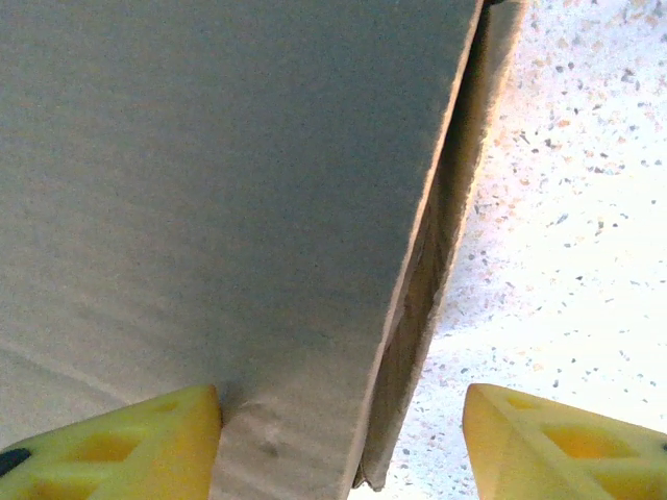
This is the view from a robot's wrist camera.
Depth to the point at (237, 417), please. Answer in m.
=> The camera is 0.106 m from the point at (237, 417).
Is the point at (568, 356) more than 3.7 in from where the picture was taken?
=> yes
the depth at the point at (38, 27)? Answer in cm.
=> That's 10.9 cm.
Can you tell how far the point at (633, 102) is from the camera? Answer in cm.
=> Close to 12.7 cm.
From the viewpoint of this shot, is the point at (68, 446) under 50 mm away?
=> no
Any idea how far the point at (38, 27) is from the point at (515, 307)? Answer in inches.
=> That's roughly 7.1 in.
